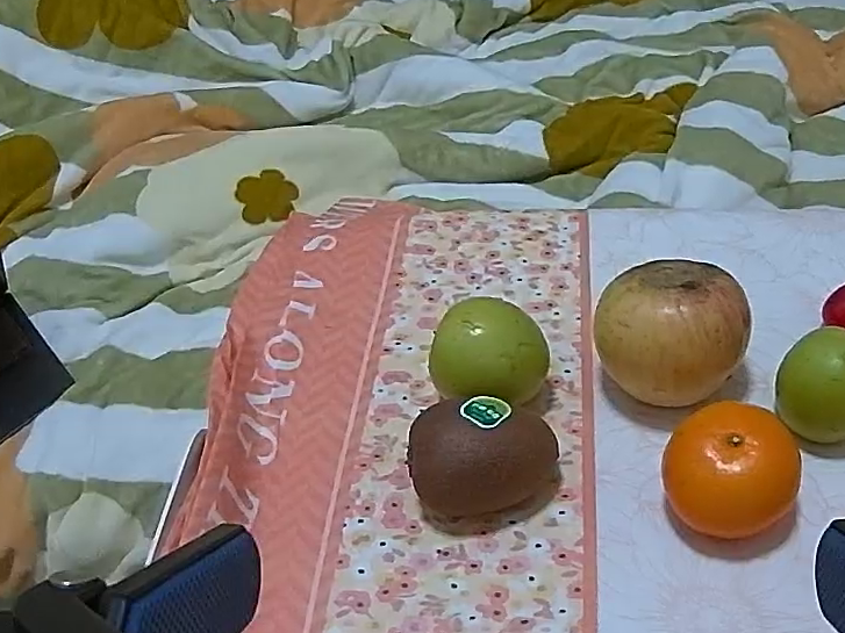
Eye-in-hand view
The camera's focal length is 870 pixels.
Please report the distance between the lens and the brown kiwi. [cm] Roughly is fine.

35 cm

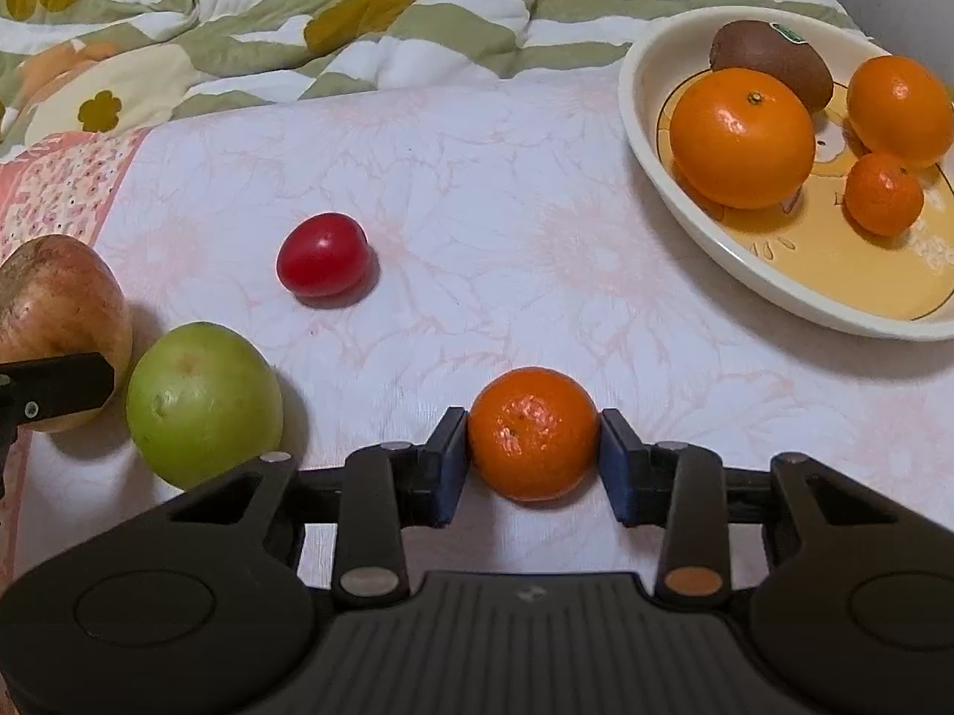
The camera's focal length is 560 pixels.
Please report the distance between the lens and the green fruit @ <203, 395>. [cm] Roughly is fine.

13 cm

